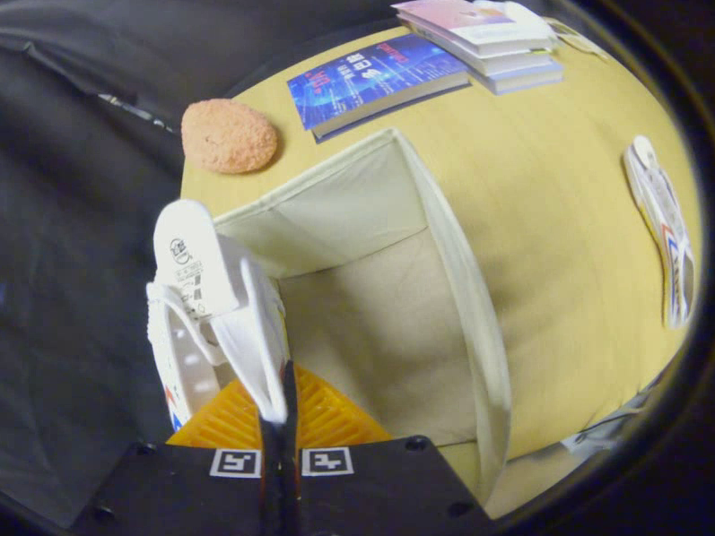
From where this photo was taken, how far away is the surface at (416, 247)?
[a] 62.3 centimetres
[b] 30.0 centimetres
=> b
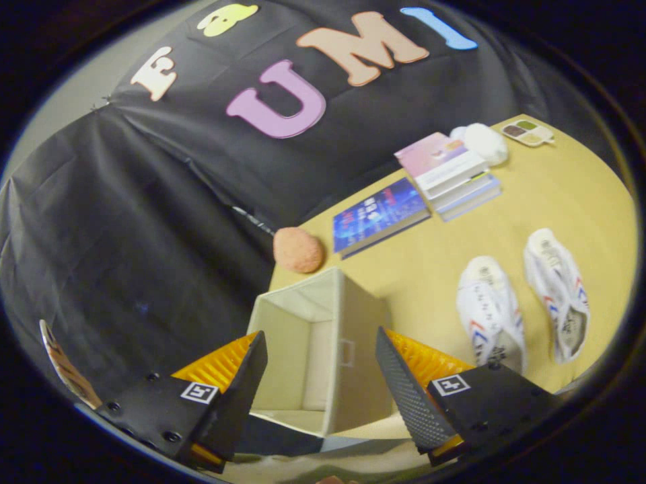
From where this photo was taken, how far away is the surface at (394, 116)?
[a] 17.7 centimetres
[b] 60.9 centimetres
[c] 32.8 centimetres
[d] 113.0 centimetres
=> b
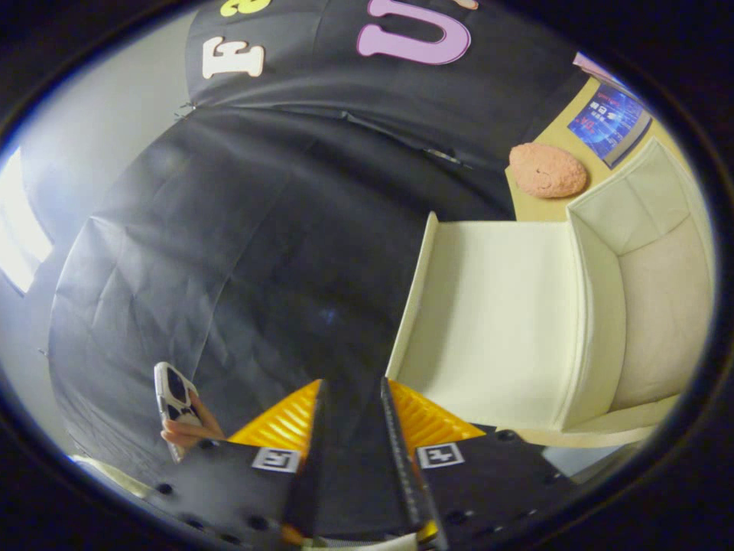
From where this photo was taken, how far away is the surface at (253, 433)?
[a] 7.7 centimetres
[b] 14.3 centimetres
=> a
